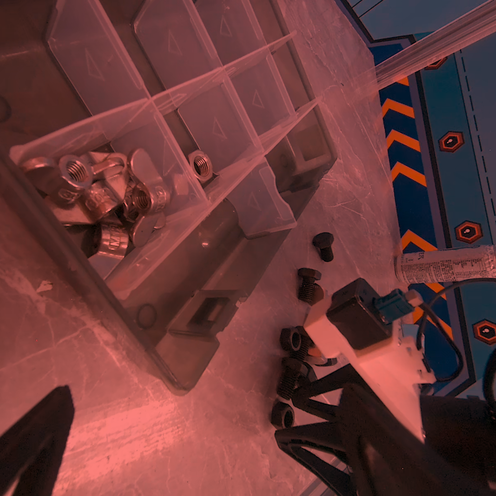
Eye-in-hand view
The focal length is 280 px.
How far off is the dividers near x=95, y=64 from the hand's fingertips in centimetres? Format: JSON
{"estimate_cm": 17}

